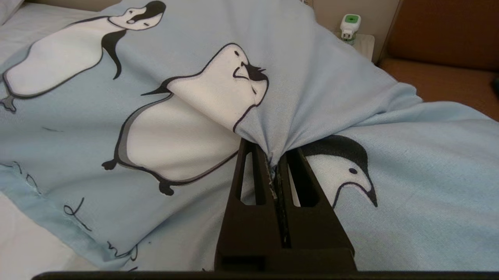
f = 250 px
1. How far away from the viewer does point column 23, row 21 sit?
Its depth is about 1.024 m.
